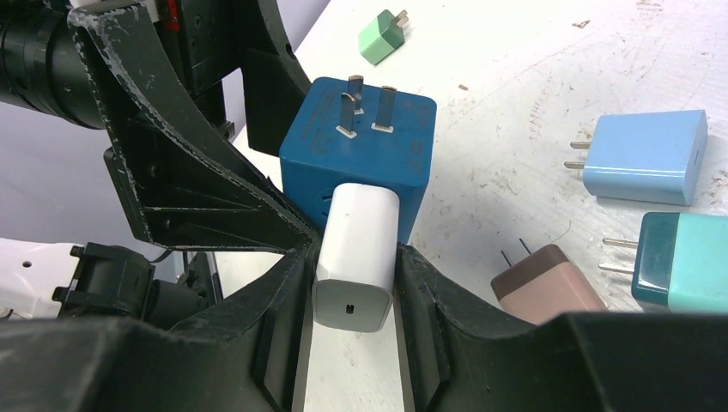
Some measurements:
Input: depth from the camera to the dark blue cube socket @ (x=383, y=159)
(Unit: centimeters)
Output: The depth is 14.6 cm.
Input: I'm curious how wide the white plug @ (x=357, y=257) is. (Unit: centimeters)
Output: 2.5 cm wide.
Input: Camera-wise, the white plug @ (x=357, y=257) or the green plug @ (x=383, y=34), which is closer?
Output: The white plug sits closer.
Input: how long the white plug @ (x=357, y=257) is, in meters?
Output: It comes to about 0.055 m.
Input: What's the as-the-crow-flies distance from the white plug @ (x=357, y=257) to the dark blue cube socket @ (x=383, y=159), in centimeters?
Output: My estimate is 4.3 cm.
